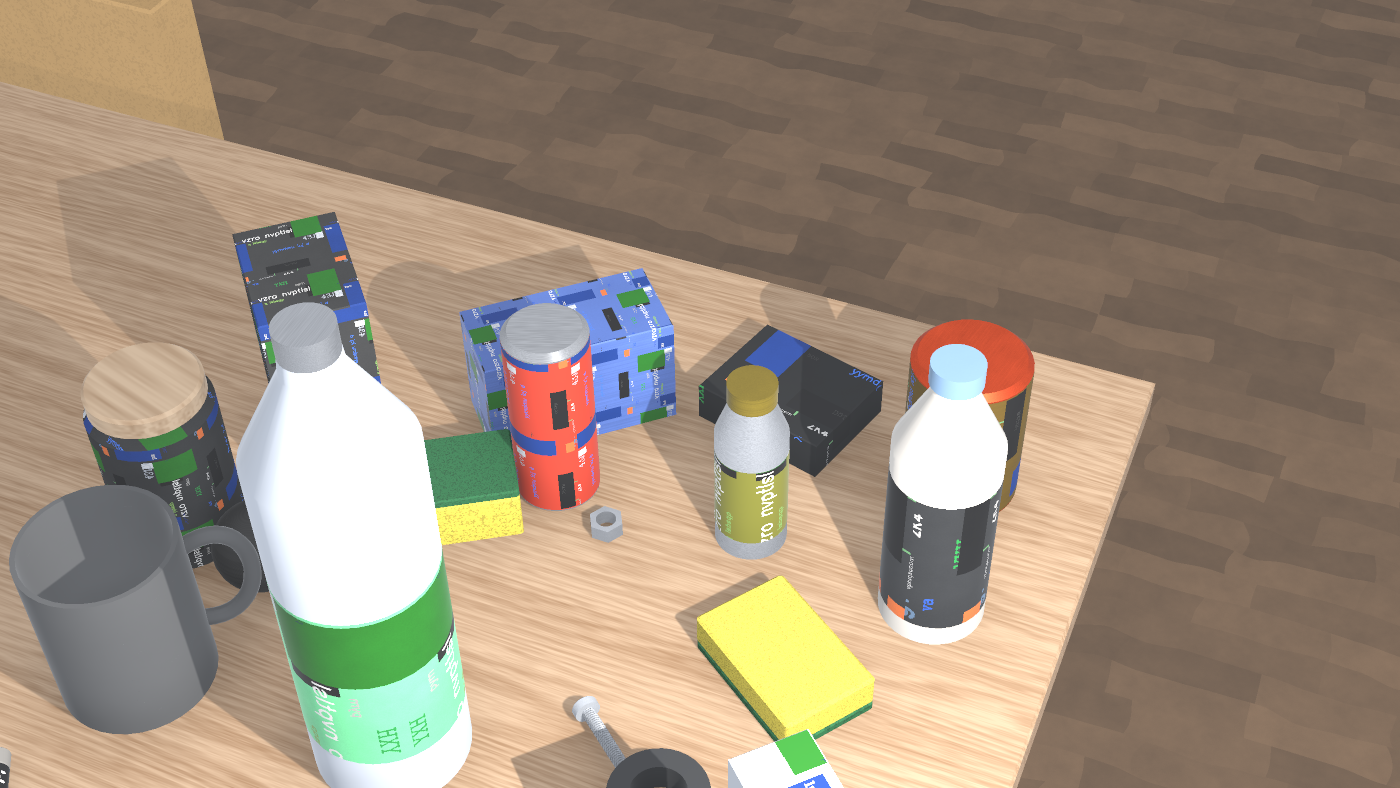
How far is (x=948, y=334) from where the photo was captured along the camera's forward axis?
3.585 ft

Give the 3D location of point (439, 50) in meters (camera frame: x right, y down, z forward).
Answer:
(-0.455, -0.600, 3.159)

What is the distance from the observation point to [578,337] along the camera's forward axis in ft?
3.47

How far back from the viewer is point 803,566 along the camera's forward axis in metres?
1.10

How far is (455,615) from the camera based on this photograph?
1.08 meters

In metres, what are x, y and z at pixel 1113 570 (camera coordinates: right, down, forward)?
(0.520, 0.222, 2.277)

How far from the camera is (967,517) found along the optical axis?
0.99m

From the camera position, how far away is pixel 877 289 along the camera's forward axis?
105.41 inches

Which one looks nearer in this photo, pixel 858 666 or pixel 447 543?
pixel 858 666

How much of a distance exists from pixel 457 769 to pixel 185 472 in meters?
0.24

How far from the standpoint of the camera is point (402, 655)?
905mm

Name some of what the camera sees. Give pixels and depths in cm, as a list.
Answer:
- box [806,395]: 117.3 cm
- jar [162,433]: 103.0 cm

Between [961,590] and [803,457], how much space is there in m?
0.17

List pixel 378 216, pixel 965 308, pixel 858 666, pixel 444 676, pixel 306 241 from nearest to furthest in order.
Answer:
pixel 444 676 → pixel 858 666 → pixel 306 241 → pixel 378 216 → pixel 965 308

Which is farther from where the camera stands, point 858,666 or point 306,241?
point 306,241

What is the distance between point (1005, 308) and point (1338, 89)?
83.5 centimetres

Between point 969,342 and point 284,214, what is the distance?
56.1 cm

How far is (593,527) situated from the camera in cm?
111.7
